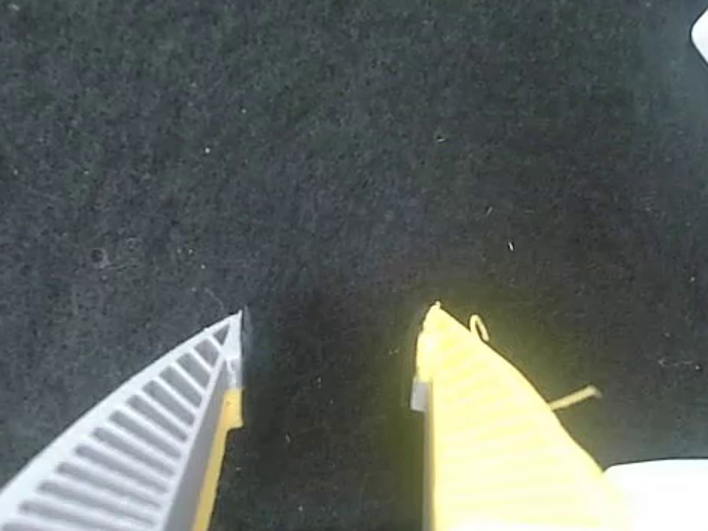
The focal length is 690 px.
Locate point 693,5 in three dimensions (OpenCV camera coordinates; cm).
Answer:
(7.7, -5.9, 15.9)

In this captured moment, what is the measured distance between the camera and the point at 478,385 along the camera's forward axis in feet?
0.365

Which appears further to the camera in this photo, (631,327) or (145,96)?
(631,327)

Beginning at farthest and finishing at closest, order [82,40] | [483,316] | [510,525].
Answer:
1. [483,316]
2. [82,40]
3. [510,525]

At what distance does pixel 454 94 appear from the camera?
0.148 meters

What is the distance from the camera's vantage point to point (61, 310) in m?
0.132

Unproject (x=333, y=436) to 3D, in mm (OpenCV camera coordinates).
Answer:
(-4, 36, 145)

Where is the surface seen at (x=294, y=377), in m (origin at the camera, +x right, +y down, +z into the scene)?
(-0.012, 0.023, 0.143)

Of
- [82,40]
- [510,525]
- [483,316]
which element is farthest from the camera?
[483,316]

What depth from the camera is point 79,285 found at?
0.132 meters

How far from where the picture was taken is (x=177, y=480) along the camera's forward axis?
8.2 centimetres

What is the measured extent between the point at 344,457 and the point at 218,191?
6.1cm

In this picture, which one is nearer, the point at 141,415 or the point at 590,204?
the point at 141,415

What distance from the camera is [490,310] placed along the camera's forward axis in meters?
0.151

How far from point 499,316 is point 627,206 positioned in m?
0.039

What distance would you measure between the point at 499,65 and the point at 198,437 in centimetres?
10.2

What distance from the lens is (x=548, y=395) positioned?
0.509 feet

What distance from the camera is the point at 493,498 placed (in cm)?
8.8

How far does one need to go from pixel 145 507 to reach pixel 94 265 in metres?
0.067

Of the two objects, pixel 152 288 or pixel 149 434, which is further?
pixel 152 288

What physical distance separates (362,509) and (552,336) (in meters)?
0.055

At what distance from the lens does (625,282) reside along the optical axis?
0.519 ft

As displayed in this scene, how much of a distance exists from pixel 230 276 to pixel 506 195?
0.062m
